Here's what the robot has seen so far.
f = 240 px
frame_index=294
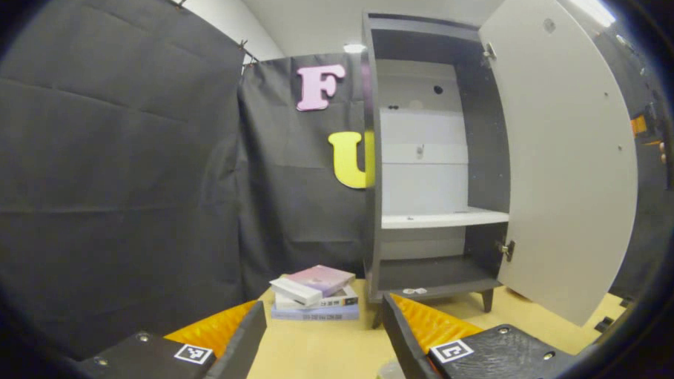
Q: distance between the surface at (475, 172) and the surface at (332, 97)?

922 millimetres.

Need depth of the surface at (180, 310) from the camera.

697 millimetres.

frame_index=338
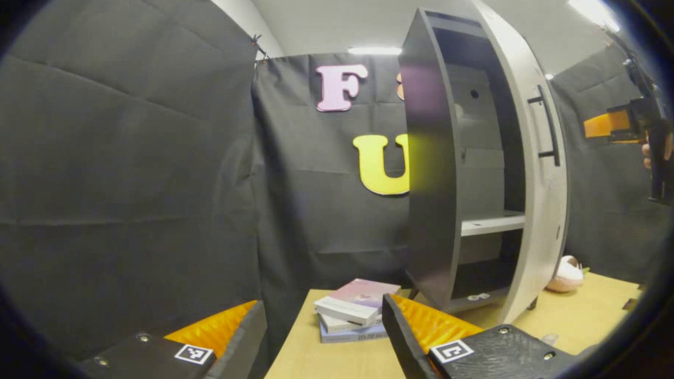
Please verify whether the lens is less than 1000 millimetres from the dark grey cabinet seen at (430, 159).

Yes.

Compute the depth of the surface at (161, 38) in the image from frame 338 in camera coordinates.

478 millimetres.

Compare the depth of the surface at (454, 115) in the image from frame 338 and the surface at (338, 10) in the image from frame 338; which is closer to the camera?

The surface at (454, 115) in the image from frame 338.

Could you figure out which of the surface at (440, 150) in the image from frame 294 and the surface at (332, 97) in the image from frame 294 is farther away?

The surface at (332, 97) in the image from frame 294.

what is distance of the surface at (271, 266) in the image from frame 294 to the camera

1144 millimetres.

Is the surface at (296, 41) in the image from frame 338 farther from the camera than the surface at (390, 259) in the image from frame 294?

Yes.

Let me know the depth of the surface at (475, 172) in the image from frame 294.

726 millimetres.

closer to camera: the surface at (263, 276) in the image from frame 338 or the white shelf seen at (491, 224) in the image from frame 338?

The white shelf seen at (491, 224) in the image from frame 338.

